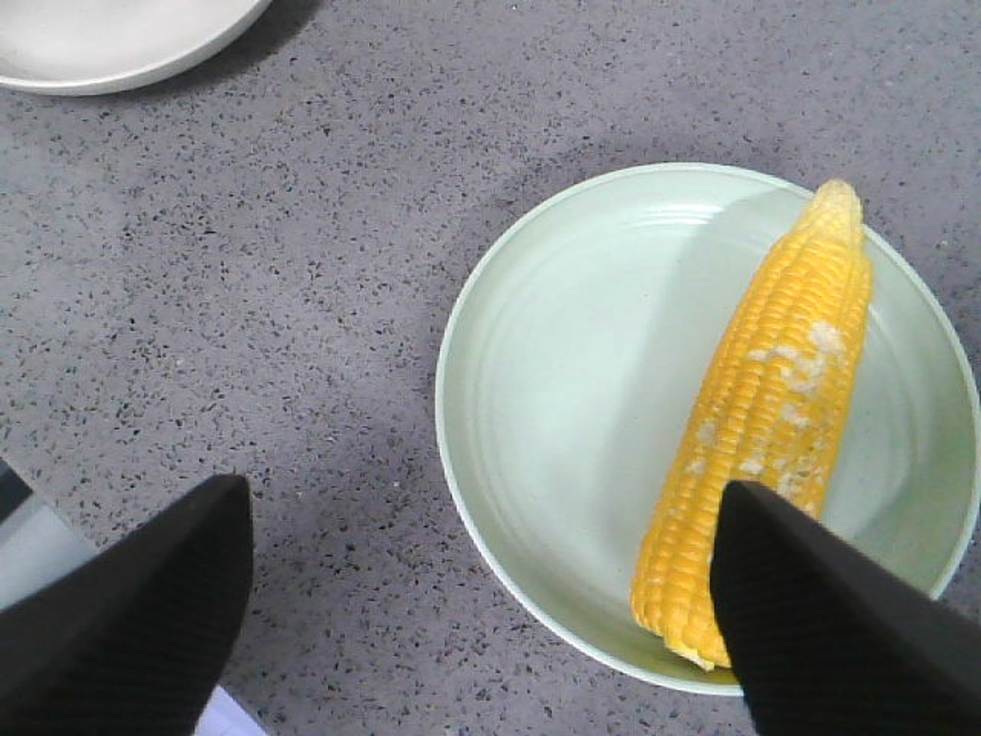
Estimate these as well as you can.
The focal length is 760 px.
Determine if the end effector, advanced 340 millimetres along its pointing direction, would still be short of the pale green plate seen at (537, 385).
No

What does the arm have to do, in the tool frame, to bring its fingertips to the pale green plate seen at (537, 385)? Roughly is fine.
21 millimetres right, 49 millimetres down, 164 millimetres forward

